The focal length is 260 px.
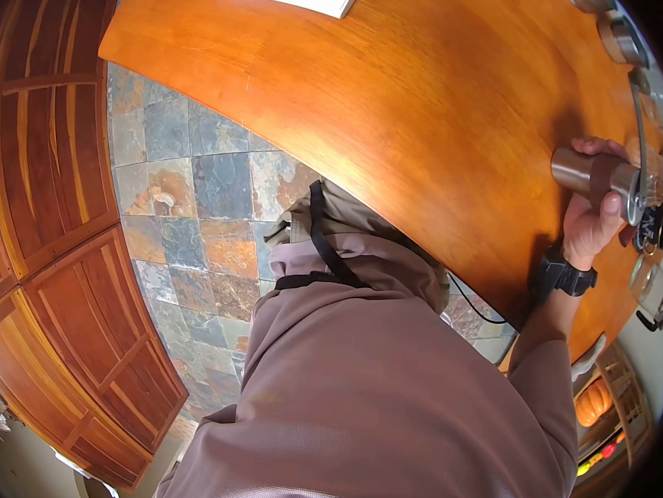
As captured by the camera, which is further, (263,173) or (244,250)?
(244,250)

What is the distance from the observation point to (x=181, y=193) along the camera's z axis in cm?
105.5

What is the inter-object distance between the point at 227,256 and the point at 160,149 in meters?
0.635

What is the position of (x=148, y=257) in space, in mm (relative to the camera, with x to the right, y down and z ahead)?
(-1082, 56, 1242)

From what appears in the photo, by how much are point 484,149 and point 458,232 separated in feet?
0.300

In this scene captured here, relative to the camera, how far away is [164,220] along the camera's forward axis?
1.137m

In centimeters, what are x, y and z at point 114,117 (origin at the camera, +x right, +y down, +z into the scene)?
(-115.5, -71.8, 87.0)

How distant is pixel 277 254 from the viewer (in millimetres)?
425

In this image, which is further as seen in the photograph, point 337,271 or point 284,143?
point 337,271

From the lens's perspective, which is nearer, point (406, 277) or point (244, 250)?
point (406, 277)

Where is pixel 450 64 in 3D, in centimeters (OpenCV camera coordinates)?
(11.8, -16.9, 17.6)

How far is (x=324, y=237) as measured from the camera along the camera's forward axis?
386mm

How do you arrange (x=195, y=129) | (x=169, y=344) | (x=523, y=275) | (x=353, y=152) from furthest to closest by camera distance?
1. (x=169, y=344)
2. (x=195, y=129)
3. (x=523, y=275)
4. (x=353, y=152)

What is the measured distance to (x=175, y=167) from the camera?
1.004 m

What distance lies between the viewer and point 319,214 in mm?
409

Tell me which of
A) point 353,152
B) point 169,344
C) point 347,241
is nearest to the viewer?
point 353,152

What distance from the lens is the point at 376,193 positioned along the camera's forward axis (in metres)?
0.244

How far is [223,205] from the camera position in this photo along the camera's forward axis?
107.9cm

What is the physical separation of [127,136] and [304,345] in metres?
1.407

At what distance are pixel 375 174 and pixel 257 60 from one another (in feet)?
0.537

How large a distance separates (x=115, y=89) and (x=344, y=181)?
4.907 feet

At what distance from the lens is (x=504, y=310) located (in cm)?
27.6

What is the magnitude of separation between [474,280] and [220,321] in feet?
4.691
